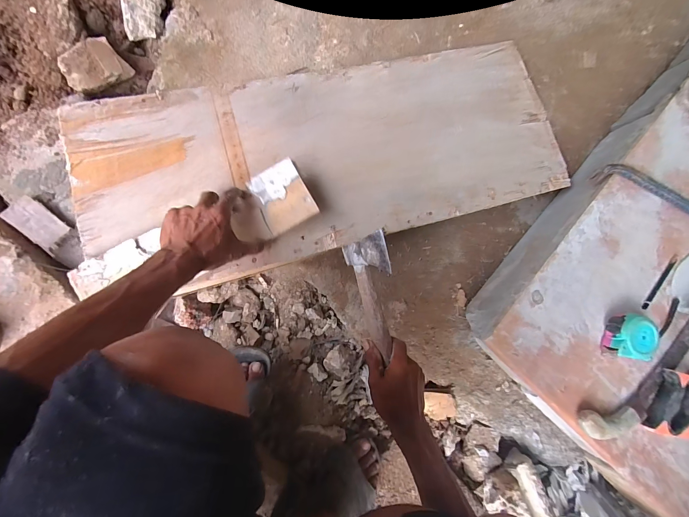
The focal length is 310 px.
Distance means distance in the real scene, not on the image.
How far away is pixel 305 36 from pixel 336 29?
0.07m

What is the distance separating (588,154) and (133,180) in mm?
948

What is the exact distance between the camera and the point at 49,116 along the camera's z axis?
0.52 meters

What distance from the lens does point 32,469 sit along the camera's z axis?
0.12m

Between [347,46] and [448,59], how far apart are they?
8.43 inches

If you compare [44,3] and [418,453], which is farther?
[44,3]

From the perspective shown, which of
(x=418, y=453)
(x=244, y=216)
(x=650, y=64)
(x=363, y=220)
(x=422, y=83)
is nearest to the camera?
(x=418, y=453)

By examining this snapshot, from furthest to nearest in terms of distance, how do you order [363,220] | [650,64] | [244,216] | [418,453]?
[650,64] > [363,220] > [244,216] > [418,453]

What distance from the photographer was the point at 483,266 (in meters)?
0.66

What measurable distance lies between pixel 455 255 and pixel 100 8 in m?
0.85

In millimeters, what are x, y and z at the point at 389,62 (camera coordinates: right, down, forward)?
(92, -402, 626)

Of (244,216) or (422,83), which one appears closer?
(244,216)

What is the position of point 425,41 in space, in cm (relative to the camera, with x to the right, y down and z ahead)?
(17.5, -46.7, 65.9)

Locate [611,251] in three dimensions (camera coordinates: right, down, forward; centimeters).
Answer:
(47.7, -1.3, 54.6)

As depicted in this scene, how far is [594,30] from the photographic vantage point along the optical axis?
72.7cm

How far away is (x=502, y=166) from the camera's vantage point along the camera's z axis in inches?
24.02

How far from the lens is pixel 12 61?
543 millimetres

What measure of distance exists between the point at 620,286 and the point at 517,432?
0.35 metres

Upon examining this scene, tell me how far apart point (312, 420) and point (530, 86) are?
82.6 cm

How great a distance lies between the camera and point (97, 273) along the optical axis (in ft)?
1.52

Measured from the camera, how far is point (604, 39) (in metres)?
0.73

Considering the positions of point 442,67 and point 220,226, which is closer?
point 220,226

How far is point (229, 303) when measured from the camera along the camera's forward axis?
24.02 inches
